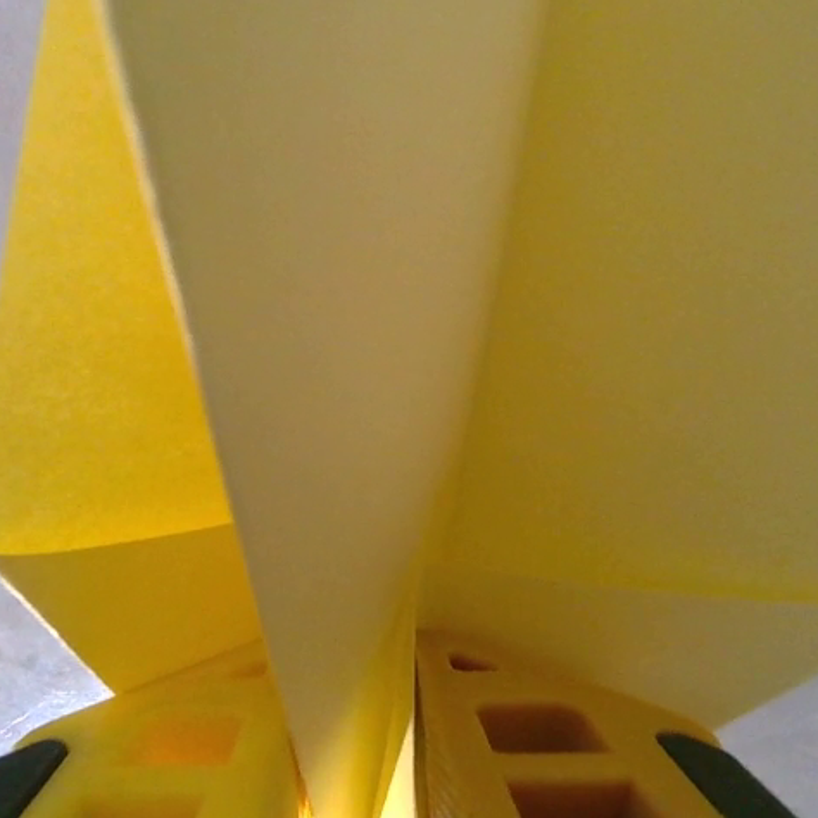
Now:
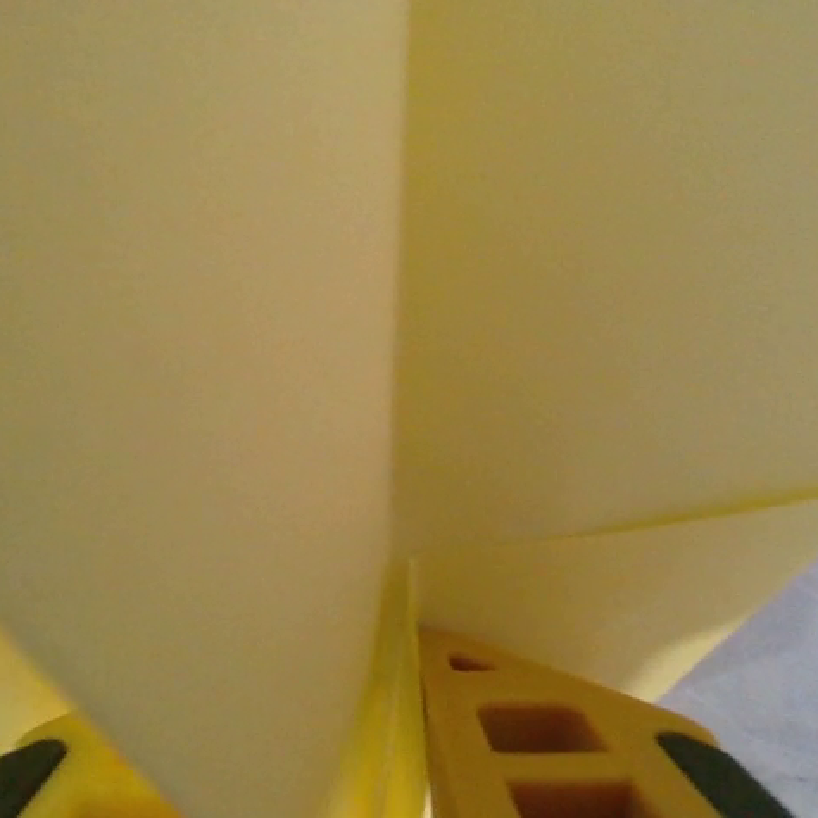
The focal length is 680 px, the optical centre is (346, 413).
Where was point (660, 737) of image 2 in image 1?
on the gripper
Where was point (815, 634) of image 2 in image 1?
out of view
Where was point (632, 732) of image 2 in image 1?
on the gripper
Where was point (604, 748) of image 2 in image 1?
on the gripper
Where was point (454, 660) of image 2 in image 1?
on the gripper
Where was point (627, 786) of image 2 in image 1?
on the gripper
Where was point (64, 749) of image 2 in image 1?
on the gripper
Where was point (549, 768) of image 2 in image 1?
on the gripper
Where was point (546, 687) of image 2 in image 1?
on the gripper
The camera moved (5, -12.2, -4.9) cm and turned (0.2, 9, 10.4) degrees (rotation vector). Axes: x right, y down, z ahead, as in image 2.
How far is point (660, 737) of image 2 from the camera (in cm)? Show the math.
In image 1: it moves with the camera, so can't triangulate
Depth by eye ≈ 6.2 cm
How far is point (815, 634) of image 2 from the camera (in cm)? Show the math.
In image 1: out of view, so can't triangulate
Depth by eye ≈ 8.2 cm
